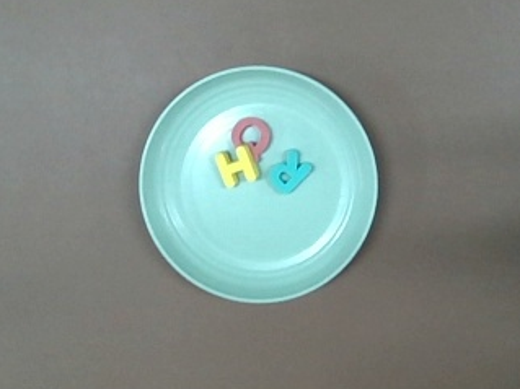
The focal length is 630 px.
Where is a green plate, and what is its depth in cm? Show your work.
Position in the image: (251, 251)
Endpoints: (173, 100), (343, 269)
Apparent size = √((343 − 173)² + (269 − 100)²) = 240 px
Real size ≈ 20.0 cm
Depth = focal length × real size / apparent size = 630 × 20.0 / 240 = 52.5 cm
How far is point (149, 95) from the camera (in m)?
0.547
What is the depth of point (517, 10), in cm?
52.7
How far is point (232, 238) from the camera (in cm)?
55.5
